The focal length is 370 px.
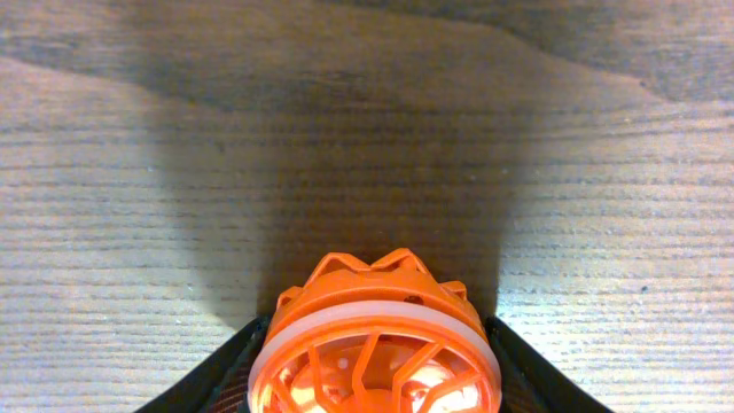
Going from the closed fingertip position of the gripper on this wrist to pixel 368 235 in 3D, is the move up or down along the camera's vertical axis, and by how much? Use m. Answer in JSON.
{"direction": "up", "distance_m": 0.027}

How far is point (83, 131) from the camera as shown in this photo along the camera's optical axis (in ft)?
0.23

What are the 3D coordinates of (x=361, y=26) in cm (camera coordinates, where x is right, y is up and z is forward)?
(-0.1, 3.1, 6.4)

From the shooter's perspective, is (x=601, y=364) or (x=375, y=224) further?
(x=601, y=364)

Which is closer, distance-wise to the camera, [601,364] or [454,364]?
[454,364]

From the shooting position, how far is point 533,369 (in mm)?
68

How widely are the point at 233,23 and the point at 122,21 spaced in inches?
0.74

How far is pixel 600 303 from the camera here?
93mm

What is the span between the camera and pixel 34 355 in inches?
3.84

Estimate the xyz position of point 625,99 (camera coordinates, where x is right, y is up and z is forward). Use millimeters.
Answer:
(49, 20, 70)

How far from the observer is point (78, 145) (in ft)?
0.24

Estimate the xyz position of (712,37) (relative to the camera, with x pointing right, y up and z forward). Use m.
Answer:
(0.061, 0.030, 0.065)

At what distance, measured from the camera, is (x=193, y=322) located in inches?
3.67

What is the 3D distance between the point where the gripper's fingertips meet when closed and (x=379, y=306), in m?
0.03

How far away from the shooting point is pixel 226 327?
0.09 m

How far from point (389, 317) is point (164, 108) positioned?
0.06m

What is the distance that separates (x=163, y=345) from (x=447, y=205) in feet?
0.27

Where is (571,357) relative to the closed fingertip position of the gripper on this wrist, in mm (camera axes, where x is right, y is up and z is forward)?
(57, -8, 6)

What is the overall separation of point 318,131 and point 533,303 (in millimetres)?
67

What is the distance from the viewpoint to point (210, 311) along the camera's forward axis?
0.09 m

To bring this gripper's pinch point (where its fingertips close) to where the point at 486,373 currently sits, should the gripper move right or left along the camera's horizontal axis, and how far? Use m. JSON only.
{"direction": "right", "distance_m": 0.024}

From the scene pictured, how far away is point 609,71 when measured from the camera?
6.8 cm

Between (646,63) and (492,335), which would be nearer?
(646,63)

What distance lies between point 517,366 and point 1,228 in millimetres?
112

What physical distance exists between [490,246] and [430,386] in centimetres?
3.3
